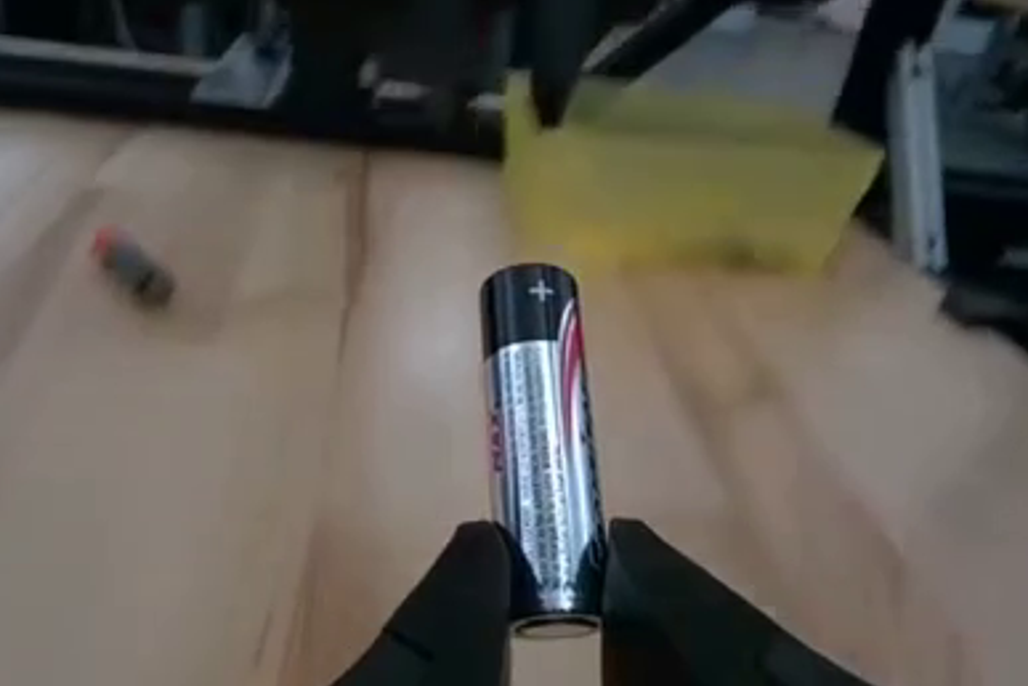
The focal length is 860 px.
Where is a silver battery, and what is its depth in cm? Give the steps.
Location: (543, 469)
Endpoints: (489, 453), (592, 442)
Size in the image = sqrt((592 - 489)**2 + (453 - 442)**2) = 104 px
True size ~ 1.2 cm
Depth = focal length * true size / size in the image = 860 * 1.2 / 104 = 9.9 cm
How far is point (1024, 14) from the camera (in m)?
4.53
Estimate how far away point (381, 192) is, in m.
0.50
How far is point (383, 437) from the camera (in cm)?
29.5
